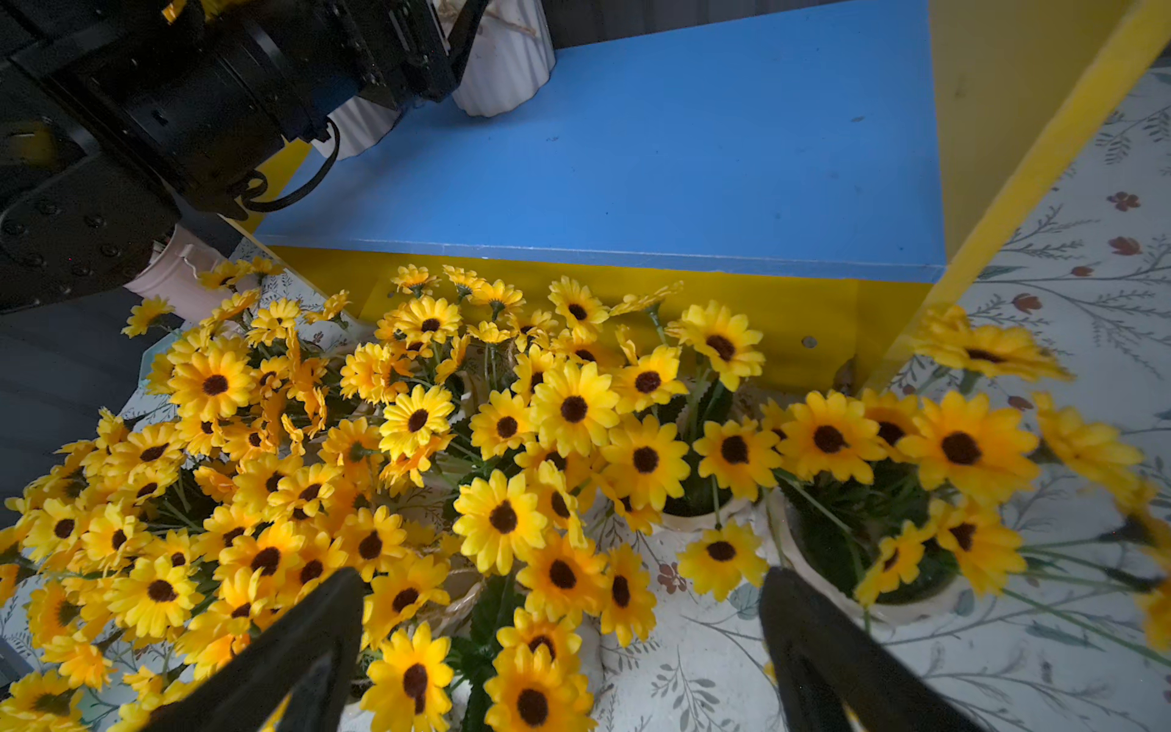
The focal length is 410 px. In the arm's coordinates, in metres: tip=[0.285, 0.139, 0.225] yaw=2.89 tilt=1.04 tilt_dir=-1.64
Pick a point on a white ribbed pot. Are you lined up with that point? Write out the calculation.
White ribbed pot: at (510, 64)
Spot straight below the gripper: (636, 610)
Gap right in the picture ≈ -0.060 m
Gap up in the picture ≈ 0.329 m
Picture right, in the arm's axes = (cos(yaw), sin(yaw)) = (cos(2.89), sin(2.89)) = (-0.969, 0.249)
Picture up, in the arm's axes = (-sin(yaw), cos(yaw)) = (-0.249, -0.969)
Move = gap right × picture right + gap up × picture up = -0.060 × (-0.969, 0.249) + 0.329 × (-0.249, -0.969) = (-0.024, -0.334) m
Goal = tip + move = (0.285, 0.139) + (-0.024, -0.334) = (0.261, -0.195) m
Length of the move = √((-0.024)² + (-0.334)²) = 0.335 m
Lined up (within 0.02 m)? 0.335 ≥ 0.02, so no
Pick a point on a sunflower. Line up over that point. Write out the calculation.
Sunflower: at (970, 446)
Spot straight below the gripper: (636, 610)
Gap right in the picture ≈ 0.126 m
Gap up in the picture ≈ 0.046 m
Picture right, in the arm's axes = (cos(yaw), sin(yaw)) = (cos(2.89), sin(2.89)) = (-0.969, 0.249)
Picture up, in the arm's axes = (-sin(yaw), cos(yaw)) = (-0.249, -0.969)
Move = gap right × picture right + gap up × picture up = 0.126 × (-0.969, 0.249) + 0.046 × (-0.249, -0.969) = (-0.134, -0.013) m
Goal = tip + move = (0.285, 0.139) + (-0.134, -0.013) = (0.151, 0.126) m
Length of the move = √((-0.134)² + (-0.013)²) = 0.135 m
Lined up before moving (within 0.02 m)? 0.135 ≥ 0.02, so no
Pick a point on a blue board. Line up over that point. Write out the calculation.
Blue board: at (734, 146)
Spot straight below the gripper: (636, 610)
Gap right in the picture ≈ 0.080 m
Gap up in the picture ≈ 0.221 m
Picture right, in the arm's axes = (cos(yaw), sin(yaw)) = (cos(2.89), sin(2.89)) = (-0.969, 0.249)
Picture up, in the arm's axes = (-sin(yaw), cos(yaw)) = (-0.249, -0.969)
Move = gap right × picture right + gap up × picture up = 0.080 × (-0.969, 0.249) + 0.221 × (-0.249, -0.969) = (-0.133, -0.194) m
Goal = tip + move = (0.285, 0.139) + (-0.133, -0.194) = (0.152, -0.055) m
Length of the move = √((-0.133)² + (-0.194)²) = 0.235 m
Lined up before moving (within 0.02 m)? 0.235 ≥ 0.02, so no
